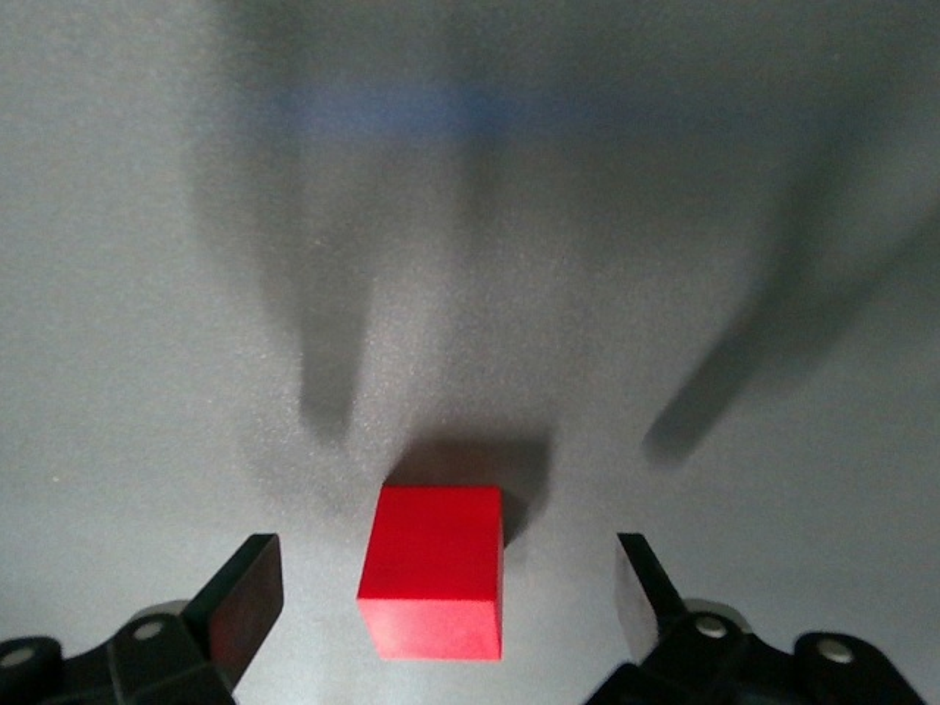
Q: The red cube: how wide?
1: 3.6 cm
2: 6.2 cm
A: 1: 3.6 cm
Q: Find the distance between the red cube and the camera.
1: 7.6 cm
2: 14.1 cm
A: 2: 14.1 cm
